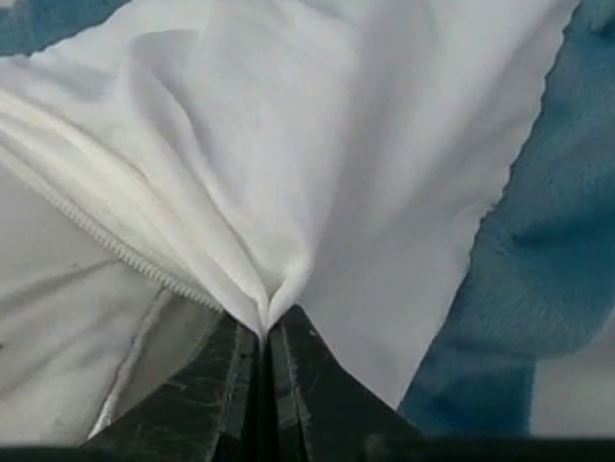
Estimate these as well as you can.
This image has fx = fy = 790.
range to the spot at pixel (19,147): 0.169 meters.
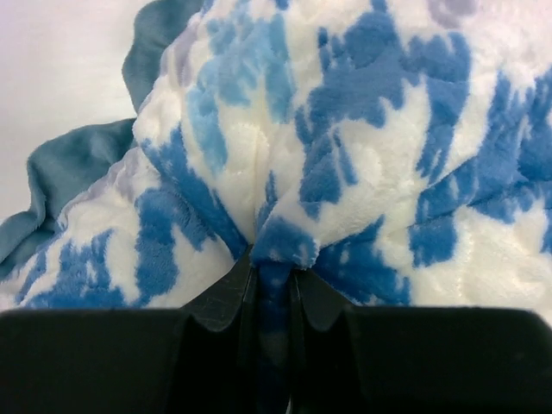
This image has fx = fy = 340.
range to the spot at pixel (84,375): 0.028 meters.
